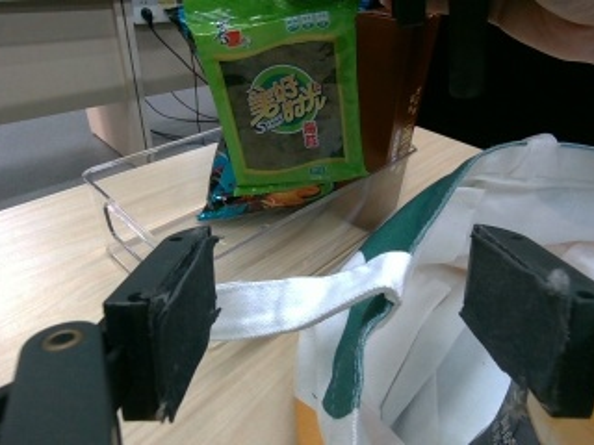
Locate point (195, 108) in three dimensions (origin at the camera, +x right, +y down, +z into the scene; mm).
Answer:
(-515, -585, 2078)

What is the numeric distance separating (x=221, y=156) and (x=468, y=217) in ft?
0.706

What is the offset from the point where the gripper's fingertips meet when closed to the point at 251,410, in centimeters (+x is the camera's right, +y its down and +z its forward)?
(-4.1, 10.7, 13.1)

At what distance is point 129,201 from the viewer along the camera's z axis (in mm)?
421

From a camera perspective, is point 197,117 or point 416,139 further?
point 197,117

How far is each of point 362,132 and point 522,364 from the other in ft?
0.970

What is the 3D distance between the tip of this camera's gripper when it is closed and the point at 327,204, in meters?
0.215

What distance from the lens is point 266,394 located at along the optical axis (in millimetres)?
254

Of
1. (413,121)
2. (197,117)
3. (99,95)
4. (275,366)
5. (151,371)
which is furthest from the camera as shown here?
(197,117)

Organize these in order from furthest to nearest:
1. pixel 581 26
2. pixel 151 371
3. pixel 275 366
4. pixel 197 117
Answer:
pixel 197 117, pixel 275 366, pixel 581 26, pixel 151 371

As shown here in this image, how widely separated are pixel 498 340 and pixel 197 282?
66mm

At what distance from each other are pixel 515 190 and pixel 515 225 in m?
0.030

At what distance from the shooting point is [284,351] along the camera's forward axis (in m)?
0.281

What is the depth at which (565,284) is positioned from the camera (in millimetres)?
69

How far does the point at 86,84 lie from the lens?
142.7cm

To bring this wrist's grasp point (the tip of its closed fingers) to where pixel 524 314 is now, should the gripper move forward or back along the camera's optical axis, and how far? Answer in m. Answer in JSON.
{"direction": "back", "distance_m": 0.037}

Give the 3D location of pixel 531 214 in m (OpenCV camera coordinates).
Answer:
(0.171, -0.006, 0.286)

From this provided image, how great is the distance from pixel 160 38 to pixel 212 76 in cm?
140.2

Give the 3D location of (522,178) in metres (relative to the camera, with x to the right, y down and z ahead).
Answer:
(0.153, -0.030, 0.266)

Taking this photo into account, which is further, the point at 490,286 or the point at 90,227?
the point at 90,227

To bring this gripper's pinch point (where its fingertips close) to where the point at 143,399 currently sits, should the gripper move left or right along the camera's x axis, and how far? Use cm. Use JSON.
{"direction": "left", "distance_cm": 4.0}

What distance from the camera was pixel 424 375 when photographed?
25.9cm

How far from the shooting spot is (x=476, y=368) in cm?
26.9

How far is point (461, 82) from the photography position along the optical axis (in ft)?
0.880

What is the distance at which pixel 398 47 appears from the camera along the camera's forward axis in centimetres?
30.1

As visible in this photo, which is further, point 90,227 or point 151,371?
point 90,227

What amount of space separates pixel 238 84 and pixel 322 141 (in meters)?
0.077
